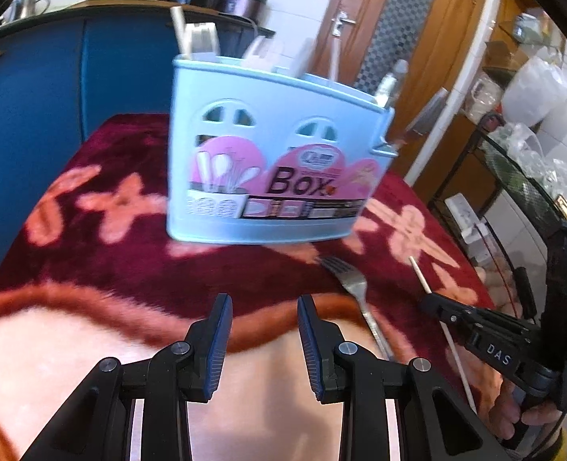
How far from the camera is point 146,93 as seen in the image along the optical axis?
23.66 inches

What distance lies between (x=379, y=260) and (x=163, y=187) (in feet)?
0.78

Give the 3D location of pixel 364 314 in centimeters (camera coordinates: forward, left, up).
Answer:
(18.0, -6.5, -6.6)

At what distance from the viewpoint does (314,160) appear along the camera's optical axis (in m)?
0.17

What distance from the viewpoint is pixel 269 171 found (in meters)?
0.17

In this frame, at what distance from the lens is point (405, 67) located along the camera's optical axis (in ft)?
0.62

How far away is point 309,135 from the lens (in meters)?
0.16

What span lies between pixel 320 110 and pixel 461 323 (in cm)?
18.1

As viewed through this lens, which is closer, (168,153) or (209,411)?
(209,411)

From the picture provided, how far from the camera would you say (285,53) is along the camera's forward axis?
49.18 inches

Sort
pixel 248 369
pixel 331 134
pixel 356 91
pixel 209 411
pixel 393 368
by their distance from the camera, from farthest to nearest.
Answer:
pixel 356 91 > pixel 331 134 > pixel 248 369 > pixel 209 411 > pixel 393 368

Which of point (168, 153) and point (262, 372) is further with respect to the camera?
point (168, 153)

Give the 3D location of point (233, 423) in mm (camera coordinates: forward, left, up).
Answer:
(102, 25, -104)

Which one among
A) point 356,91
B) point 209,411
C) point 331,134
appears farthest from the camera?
point 356,91

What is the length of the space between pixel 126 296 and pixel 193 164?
0.10 metres

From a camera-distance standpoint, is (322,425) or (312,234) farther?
(312,234)

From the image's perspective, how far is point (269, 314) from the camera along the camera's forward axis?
162 mm

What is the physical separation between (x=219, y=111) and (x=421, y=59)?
154.9 centimetres

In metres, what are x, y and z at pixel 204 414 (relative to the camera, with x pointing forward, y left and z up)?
(0.101, 0.041, -0.099)

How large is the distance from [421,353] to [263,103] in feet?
0.74

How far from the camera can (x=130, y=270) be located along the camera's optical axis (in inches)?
5.98

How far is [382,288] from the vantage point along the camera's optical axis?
0.21 metres

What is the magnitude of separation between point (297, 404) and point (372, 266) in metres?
0.15
